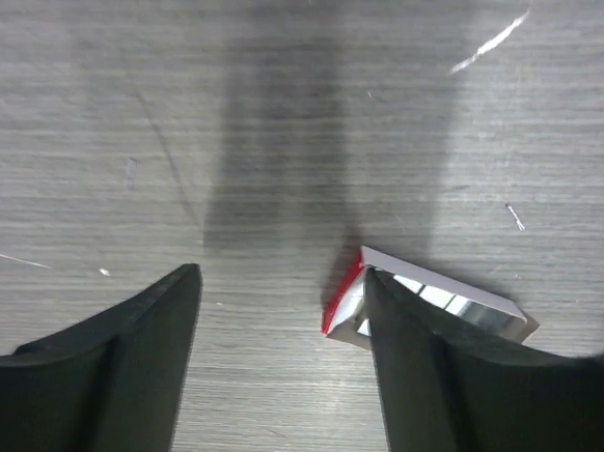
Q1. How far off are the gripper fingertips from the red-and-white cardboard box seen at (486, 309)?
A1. 0.081 m.

